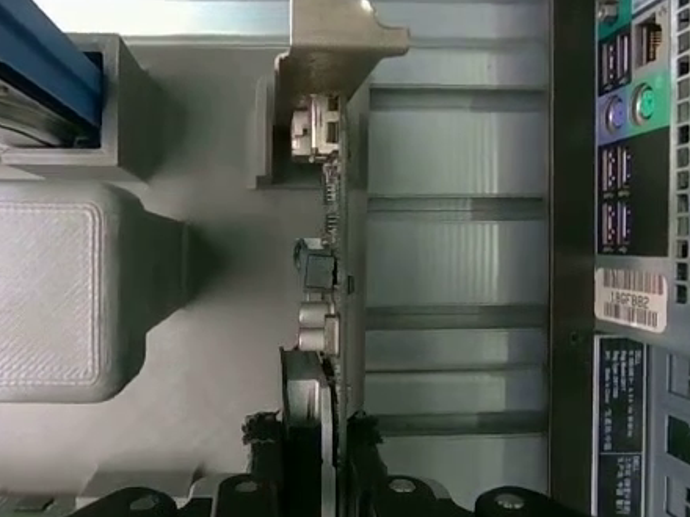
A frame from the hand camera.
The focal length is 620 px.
> i need the depth for the thin dark gpu card at (322, 267)
A) 15.3 centimeters B) 1.6 centimeters C) 7.2 centimeters D) 3.4 centimeters
A
> i need the depth for the point at (204, 227)
A) 21.3 centimeters B) 10.2 centimeters C) 4.8 centimeters
A
> i need the depth for the point at (410, 337)
A) 9.0 centimeters B) 22.8 centimeters C) 14.3 centimeters
B
> i need the depth for the point at (177, 49)
A) 21.1 centimeters B) 12.5 centimeters
A
> i need the depth for the point at (232, 511)
A) 9.5 centimeters B) 20.2 centimeters
A
